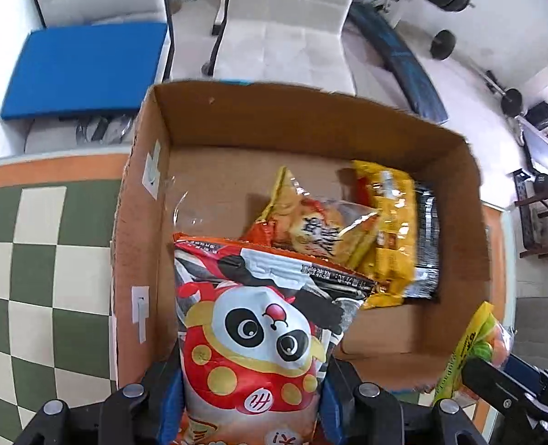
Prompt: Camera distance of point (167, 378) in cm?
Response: 7.9 centimeters.

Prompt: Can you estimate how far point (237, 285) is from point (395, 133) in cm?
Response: 25.3 centimeters.

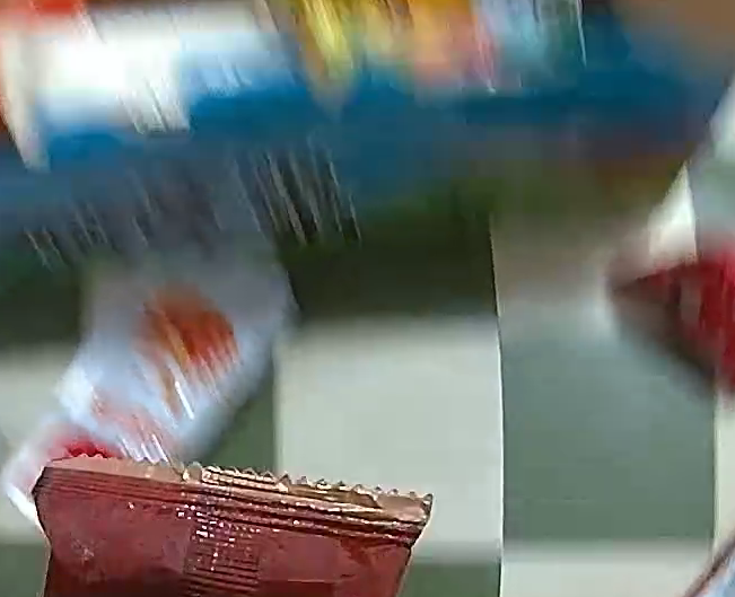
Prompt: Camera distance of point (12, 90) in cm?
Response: 23.0 centimeters.

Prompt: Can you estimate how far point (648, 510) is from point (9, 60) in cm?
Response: 28.5 centimeters.

